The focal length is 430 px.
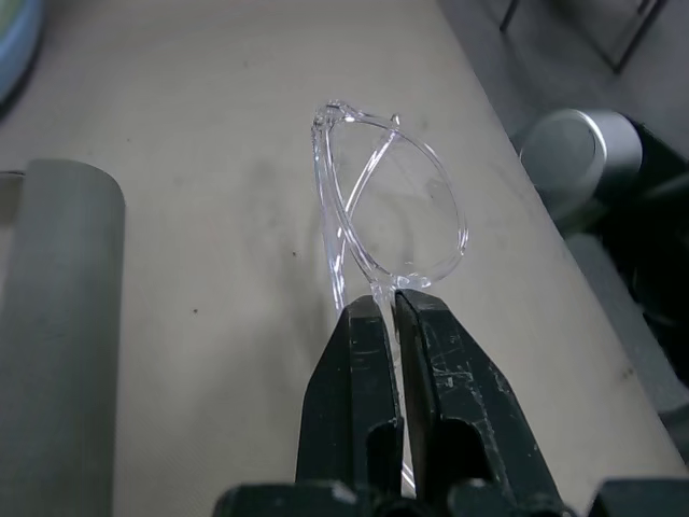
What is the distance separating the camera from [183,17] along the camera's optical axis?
190 millimetres

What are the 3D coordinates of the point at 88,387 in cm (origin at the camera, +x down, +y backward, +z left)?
(3.2, -10.7, 6.5)

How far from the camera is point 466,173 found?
162 mm

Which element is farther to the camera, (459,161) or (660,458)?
(459,161)

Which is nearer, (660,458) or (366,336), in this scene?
(366,336)

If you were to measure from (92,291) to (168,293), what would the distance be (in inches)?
0.96

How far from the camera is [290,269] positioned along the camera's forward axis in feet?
0.469

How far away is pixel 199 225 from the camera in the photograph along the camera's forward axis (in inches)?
5.86

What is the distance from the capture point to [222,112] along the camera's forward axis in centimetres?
16.9

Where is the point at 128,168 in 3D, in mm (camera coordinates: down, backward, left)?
(-35, -157, 81)

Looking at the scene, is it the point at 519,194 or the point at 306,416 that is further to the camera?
the point at 519,194

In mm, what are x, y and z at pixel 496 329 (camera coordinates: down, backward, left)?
(22, -136, -49)

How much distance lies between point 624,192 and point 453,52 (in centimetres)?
23.1

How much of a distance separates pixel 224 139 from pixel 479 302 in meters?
0.112

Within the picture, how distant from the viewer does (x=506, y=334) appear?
0.445 feet

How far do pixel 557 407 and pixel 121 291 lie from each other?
0.458 ft

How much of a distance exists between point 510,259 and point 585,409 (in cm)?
5.2

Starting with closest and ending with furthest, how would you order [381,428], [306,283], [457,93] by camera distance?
[381,428] → [306,283] → [457,93]

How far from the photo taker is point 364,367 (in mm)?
70

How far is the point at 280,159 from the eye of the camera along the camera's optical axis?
16.0 centimetres

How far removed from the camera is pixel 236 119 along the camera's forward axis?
6.60 inches

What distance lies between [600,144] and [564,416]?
0.925 ft

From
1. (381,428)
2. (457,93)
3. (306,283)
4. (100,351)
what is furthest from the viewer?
(457,93)
